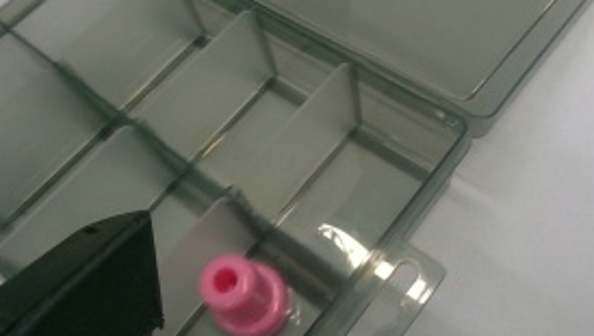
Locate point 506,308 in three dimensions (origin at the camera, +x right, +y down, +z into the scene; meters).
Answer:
(0.075, 0.050, 0.158)

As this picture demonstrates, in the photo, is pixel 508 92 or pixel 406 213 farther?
pixel 508 92

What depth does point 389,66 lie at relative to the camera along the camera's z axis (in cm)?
21.9

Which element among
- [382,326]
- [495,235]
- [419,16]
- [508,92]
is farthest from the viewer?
[419,16]

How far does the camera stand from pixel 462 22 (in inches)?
8.76

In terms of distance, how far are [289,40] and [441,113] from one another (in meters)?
0.072

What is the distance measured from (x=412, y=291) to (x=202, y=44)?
166 mm

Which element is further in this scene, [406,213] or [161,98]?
[161,98]

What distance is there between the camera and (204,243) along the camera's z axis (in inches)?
6.20

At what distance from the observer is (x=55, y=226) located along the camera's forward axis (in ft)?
0.559

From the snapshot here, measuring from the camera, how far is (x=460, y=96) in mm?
203

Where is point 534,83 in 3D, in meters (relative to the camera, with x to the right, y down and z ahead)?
(0.104, -0.037, 0.200)

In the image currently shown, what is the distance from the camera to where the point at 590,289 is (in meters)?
0.155

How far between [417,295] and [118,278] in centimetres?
8.7

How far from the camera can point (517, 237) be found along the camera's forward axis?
0.557 ft

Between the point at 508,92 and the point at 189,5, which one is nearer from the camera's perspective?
the point at 508,92

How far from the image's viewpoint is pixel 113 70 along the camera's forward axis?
221 mm

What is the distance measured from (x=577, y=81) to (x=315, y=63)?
4.61 inches

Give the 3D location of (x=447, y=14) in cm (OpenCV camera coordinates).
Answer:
(7.3, -7.4, 22.7)

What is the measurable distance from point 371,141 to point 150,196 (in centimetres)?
9.5

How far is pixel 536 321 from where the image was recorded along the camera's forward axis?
0.505ft

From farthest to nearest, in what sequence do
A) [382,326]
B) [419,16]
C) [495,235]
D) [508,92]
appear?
[419,16], [508,92], [495,235], [382,326]

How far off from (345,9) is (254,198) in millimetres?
121
